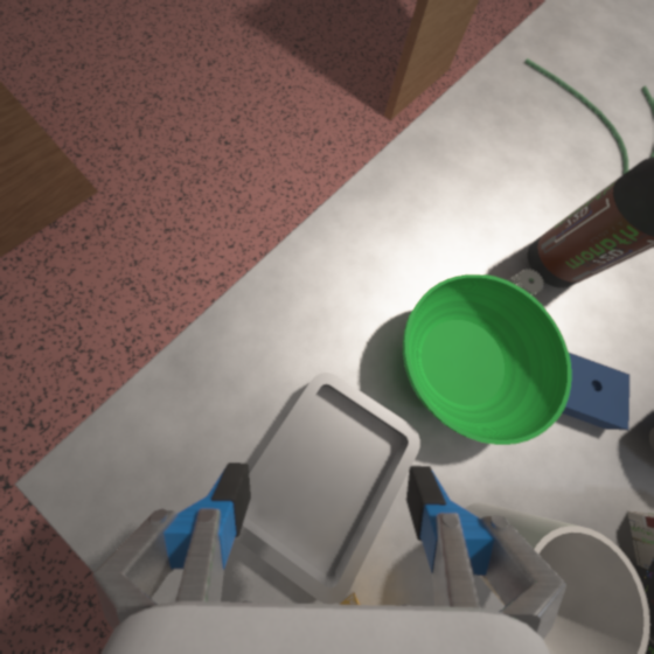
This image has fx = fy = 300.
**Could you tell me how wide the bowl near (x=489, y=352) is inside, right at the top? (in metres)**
0.130 meters

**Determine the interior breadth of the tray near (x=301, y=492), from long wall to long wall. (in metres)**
0.081 meters

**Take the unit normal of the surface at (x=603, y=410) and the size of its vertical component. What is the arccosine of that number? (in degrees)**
0 degrees

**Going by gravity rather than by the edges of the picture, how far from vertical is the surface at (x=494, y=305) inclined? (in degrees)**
37 degrees

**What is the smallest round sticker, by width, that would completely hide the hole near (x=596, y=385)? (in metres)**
0.010 meters

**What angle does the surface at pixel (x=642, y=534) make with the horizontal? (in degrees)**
90 degrees

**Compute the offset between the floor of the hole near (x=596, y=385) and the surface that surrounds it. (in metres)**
0.005 meters

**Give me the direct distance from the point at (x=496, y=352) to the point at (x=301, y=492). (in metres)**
0.211 meters

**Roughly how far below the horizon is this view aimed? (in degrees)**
72 degrees

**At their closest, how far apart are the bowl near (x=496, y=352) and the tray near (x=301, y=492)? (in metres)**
0.018 meters

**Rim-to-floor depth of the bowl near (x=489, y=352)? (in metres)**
0.039 meters

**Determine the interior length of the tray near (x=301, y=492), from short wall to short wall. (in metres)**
0.113 meters

